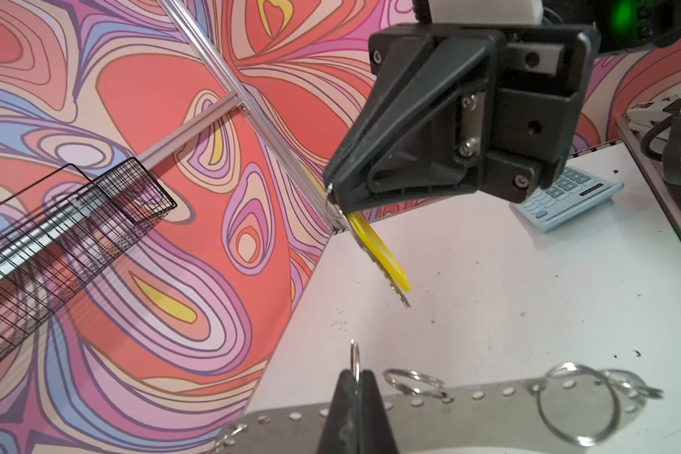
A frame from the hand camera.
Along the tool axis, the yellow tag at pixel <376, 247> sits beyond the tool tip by 0.051 m.
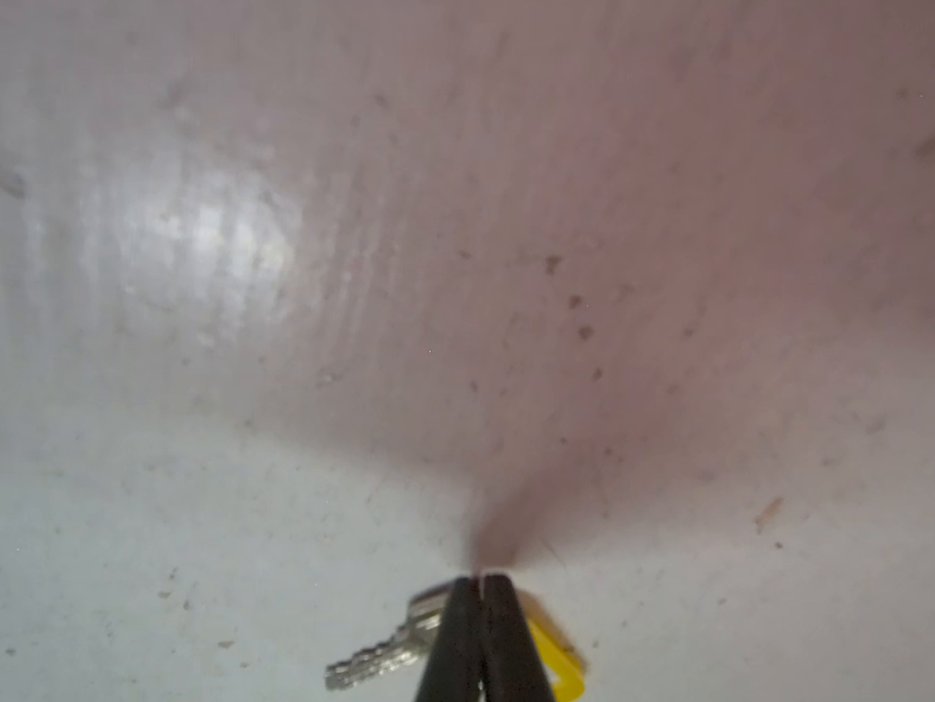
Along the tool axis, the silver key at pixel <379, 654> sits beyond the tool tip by 0.012 m.
